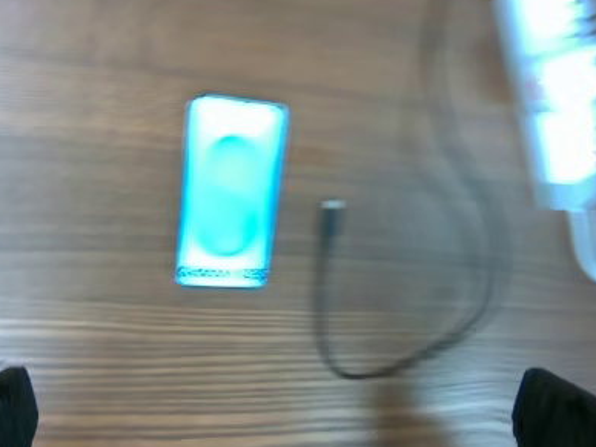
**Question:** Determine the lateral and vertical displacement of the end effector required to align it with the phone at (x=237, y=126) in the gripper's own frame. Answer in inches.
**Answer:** 1.3 inches left, 1.2 inches down

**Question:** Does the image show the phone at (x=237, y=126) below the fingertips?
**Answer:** no

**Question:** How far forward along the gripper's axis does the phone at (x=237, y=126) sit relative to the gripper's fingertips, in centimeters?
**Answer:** about 29.1 centimeters

